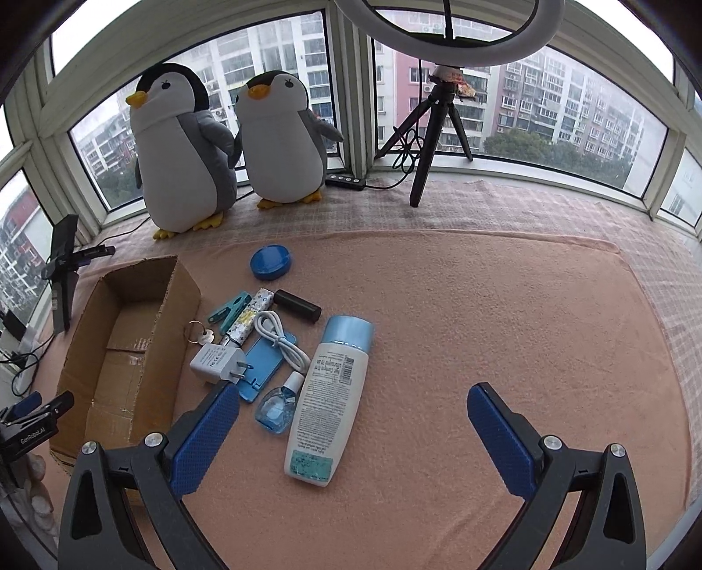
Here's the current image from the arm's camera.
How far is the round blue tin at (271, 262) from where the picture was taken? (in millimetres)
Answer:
300 mm
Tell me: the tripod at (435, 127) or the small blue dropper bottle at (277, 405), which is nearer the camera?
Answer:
The small blue dropper bottle
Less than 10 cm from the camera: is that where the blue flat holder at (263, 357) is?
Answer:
No
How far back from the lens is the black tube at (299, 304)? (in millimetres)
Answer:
261 mm
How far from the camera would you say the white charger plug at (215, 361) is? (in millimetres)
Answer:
211 mm
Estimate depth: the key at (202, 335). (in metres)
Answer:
0.262 m
